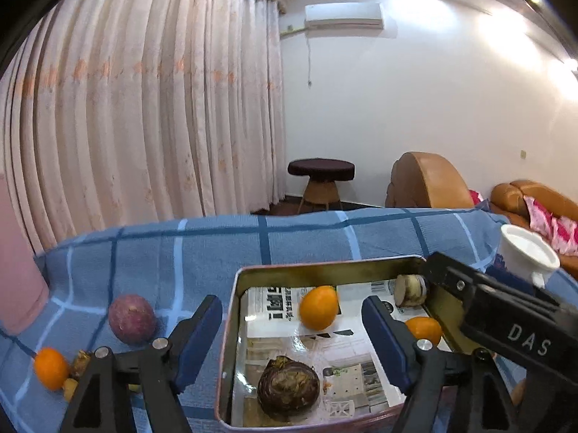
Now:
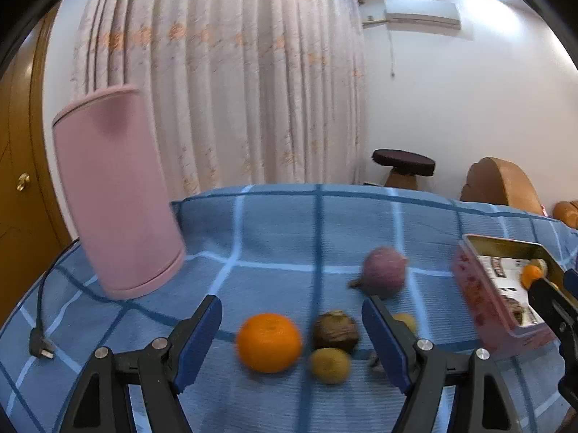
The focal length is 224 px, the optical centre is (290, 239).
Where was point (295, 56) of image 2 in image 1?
[198, 76]
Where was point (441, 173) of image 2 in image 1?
[366, 174]
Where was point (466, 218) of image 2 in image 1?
[279, 239]
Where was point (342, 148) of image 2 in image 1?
[256, 163]
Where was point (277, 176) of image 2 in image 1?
[183, 202]
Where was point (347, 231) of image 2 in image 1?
[132, 274]
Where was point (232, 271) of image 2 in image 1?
[63, 313]
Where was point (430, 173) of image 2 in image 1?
[351, 177]
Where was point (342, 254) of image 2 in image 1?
hidden
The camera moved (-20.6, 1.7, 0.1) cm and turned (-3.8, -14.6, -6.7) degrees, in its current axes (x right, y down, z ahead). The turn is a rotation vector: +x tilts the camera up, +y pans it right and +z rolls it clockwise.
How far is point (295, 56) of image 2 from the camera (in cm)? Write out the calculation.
Match in image 1: (198, 76)
Lens distortion: too large to triangulate
Depth by eye ≈ 104.7 cm
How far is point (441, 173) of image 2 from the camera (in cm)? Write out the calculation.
Match in image 1: (366, 174)
Lens distortion: too large to triangulate
Depth by eye ≈ 197.5 cm
